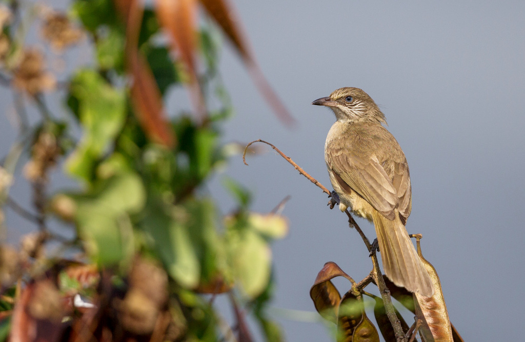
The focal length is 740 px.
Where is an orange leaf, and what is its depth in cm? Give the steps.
Location: (149, 102)
Edges: (133, 56), (164, 145)
Span in the image = sqrt((164 - 133)**2 + (145 - 56)**2) = 94 px
Actual span ~ 7.2 cm
Distance from the camera = focal length * actual span / span in the image = 740 * 7.2 / 94 = 56.7 cm
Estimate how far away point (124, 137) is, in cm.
61.9
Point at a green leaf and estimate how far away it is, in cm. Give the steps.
Location: (95, 120)
Edges: (86, 181), (100, 76)
Span in the image = sqrt((100 - 86)**2 + (181 - 76)**2) = 106 px
Actual span ~ 8.6 cm
Distance from the camera = focal length * actual span / span in the image = 740 * 8.6 / 106 = 60.0 cm
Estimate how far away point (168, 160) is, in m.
0.606
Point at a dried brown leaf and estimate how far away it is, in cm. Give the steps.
Location: (143, 297)
Edges: (135, 333), (152, 261)
Span in the image = sqrt((152 - 135)**2 + (333 - 261)**2) = 74 px
Actual span ~ 6.2 cm
Distance from the camera = focal length * actual span / span in the image = 740 * 6.2 / 74 = 62.0 cm
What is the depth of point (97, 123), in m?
0.601
